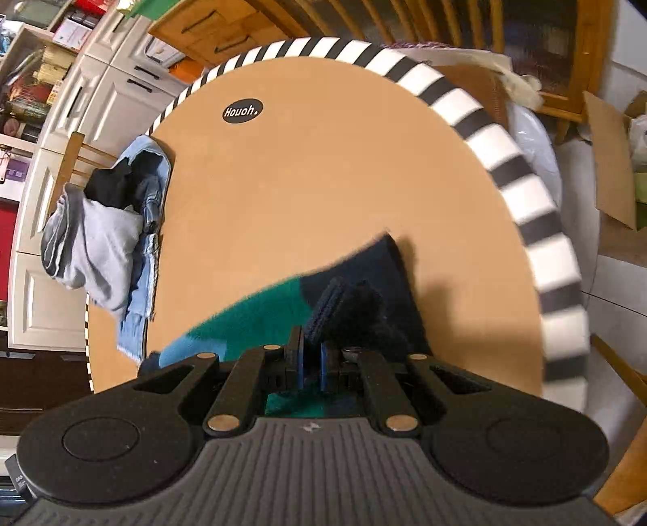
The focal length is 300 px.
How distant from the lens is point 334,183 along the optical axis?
0.259 metres

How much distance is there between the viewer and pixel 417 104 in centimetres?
23.1

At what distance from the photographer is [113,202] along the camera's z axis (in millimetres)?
411

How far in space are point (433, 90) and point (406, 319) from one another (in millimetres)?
204

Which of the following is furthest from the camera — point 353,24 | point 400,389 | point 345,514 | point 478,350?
point 353,24

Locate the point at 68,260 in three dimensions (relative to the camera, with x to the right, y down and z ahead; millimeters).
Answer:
(-437, -11, 408)

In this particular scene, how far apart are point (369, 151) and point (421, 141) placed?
0.151 ft

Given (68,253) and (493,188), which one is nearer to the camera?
(493,188)

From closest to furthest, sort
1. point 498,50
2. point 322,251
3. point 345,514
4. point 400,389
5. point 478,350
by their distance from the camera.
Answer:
point 345,514, point 400,389, point 478,350, point 322,251, point 498,50

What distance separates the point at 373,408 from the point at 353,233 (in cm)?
19.3

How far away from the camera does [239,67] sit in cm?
39.2

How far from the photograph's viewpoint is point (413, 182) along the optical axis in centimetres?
22.7

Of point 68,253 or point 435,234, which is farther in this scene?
point 68,253

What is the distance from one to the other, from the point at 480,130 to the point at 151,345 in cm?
47.0

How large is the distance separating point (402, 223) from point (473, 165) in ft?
0.247

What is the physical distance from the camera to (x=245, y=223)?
308 mm

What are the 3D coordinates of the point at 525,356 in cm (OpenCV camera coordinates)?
(14.7, 6.2, 16.5)

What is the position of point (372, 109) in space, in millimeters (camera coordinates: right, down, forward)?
(55, -145, 249)

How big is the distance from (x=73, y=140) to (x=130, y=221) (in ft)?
2.852

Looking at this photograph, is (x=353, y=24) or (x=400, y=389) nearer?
(x=400, y=389)

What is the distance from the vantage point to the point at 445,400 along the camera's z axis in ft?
0.203

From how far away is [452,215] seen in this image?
8.24 inches

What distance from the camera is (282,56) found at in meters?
0.339
